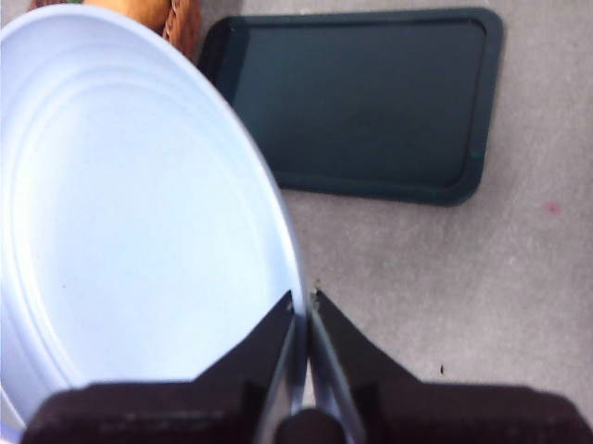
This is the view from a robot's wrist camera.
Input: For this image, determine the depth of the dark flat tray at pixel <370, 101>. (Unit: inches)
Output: 13.7 in.
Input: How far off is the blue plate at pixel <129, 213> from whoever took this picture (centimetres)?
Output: 17.3 cm.
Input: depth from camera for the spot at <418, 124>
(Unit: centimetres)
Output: 33.1 cm.
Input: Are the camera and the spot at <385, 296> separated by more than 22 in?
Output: No.
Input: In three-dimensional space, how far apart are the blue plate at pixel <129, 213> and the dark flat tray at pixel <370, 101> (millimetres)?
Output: 237 mm.
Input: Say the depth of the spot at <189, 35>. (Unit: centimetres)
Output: 39.2 cm.
